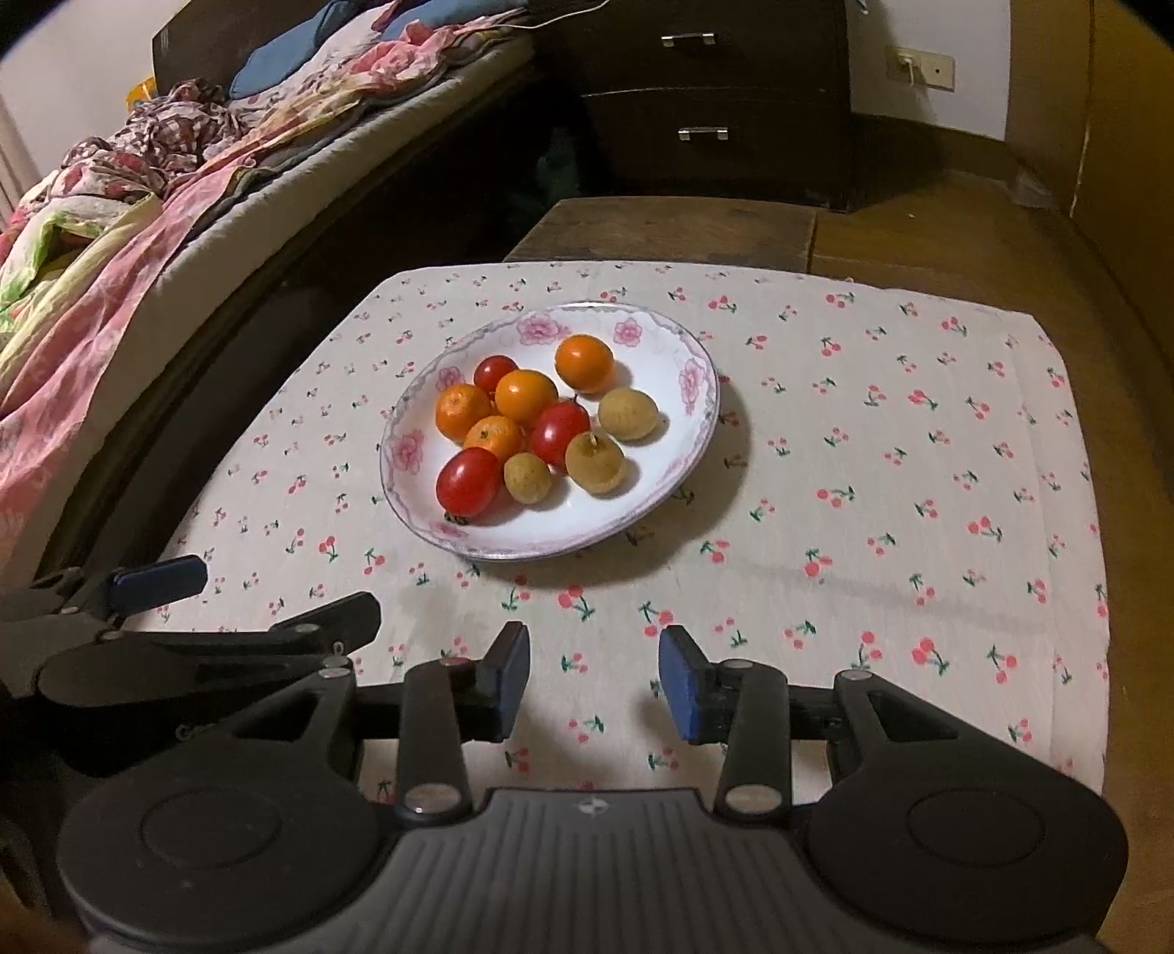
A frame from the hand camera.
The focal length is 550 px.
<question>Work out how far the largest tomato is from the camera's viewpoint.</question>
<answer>Estimated at 10.3 inches.</answer>
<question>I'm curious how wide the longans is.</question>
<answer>I'd put it at 1.3 inches.</answer>
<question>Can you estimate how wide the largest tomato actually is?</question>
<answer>I'd put it at 1.4 inches.</answer>
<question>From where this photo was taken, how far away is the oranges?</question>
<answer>11.5 inches or so.</answer>
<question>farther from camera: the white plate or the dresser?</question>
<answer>Probably the dresser.</answer>
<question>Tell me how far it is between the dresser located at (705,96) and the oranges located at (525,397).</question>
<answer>Just about 34.3 inches.</answer>
